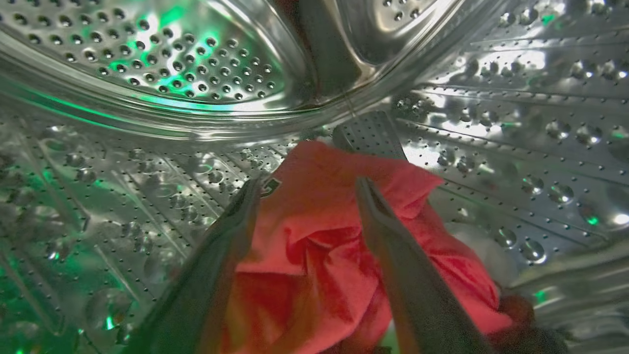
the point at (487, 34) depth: 24 cm
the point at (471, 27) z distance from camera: 24 cm
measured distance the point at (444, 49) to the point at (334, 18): 13 cm
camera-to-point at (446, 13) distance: 24 cm
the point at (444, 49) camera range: 26 cm
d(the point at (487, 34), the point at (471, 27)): 2 cm
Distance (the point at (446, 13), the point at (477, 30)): 4 cm
